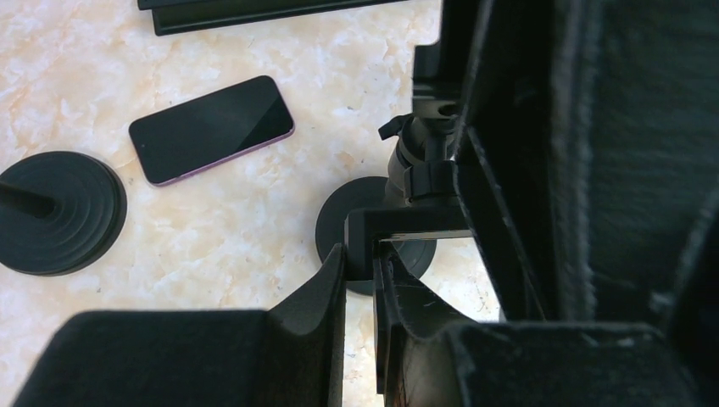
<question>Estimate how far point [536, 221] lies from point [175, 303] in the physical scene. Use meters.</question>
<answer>0.333</answer>
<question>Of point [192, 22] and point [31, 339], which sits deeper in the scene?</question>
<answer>point [192, 22]</answer>
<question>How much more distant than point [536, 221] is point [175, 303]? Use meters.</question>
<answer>0.253</answer>
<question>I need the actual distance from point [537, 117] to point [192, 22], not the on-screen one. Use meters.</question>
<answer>0.423</answer>
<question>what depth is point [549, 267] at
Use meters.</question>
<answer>0.066</answer>
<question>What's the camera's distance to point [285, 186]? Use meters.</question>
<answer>0.356</answer>
